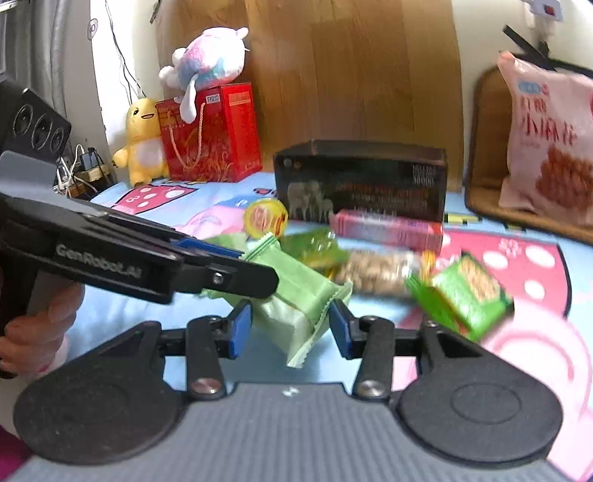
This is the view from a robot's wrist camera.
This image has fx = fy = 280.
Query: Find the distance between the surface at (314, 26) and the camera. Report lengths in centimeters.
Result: approx. 40.4cm
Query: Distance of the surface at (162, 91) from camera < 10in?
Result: no
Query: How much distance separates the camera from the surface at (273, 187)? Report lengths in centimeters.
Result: approx. 47.8cm
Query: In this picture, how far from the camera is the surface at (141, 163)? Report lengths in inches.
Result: approx. 22.7in
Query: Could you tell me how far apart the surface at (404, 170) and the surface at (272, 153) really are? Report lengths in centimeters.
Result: approx. 38.8cm
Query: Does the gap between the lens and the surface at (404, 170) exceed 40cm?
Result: no
